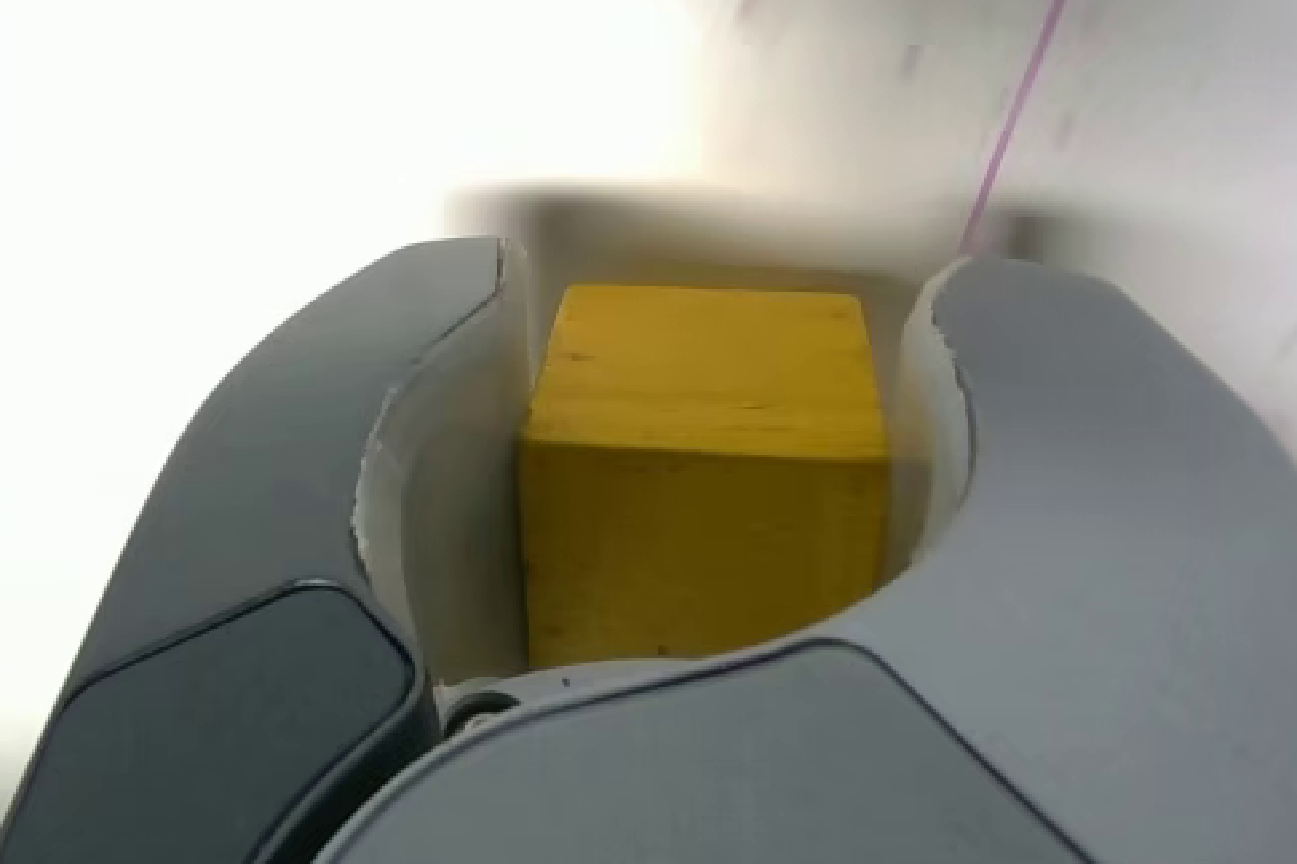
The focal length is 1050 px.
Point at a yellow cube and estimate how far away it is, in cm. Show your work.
Position in the image: (704, 477)
Endpoints: (520, 477), (886, 477)
Apparent size = 886 - 520 = 366 px
Physical size ~ 3.9 cm
Depth = focal length * physical size / apparent size = 1050 * 3.9 / 366 = 11.2 cm
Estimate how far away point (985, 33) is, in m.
0.134
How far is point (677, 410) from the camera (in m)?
0.117
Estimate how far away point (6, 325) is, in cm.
19.1
